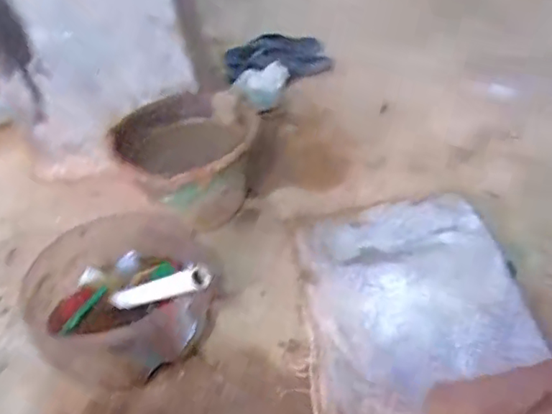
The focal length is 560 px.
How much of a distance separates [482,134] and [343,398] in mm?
668

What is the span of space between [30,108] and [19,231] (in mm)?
243

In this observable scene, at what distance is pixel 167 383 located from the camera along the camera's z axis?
739mm

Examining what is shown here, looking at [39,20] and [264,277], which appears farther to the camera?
[39,20]

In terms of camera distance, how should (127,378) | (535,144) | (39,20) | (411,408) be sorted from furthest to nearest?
(535,144) > (39,20) > (127,378) > (411,408)

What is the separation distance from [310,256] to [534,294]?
1.045 ft

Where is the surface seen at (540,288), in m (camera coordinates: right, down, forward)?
(0.369, 0.114, 0.784)

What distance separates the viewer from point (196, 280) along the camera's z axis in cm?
64.2

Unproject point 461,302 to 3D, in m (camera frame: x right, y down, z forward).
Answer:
(0.256, 0.132, 0.776)

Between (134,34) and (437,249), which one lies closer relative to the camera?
(437,249)

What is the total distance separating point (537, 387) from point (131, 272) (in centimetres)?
63.3

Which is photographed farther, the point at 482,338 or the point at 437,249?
the point at 437,249

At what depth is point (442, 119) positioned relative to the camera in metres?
1.160

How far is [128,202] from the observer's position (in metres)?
0.976

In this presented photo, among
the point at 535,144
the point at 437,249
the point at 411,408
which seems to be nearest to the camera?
the point at 411,408

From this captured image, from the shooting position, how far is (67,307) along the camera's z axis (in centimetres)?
83.7

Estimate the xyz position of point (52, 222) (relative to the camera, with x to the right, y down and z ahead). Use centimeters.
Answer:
(-45.0, 3.1, 113.1)

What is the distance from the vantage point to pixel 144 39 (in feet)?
3.285

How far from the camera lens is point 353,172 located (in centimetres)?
109.6

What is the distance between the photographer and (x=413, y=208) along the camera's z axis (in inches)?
35.42

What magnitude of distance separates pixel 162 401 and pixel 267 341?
0.159 metres

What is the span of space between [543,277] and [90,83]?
2.736ft

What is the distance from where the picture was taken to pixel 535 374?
1.305 feet
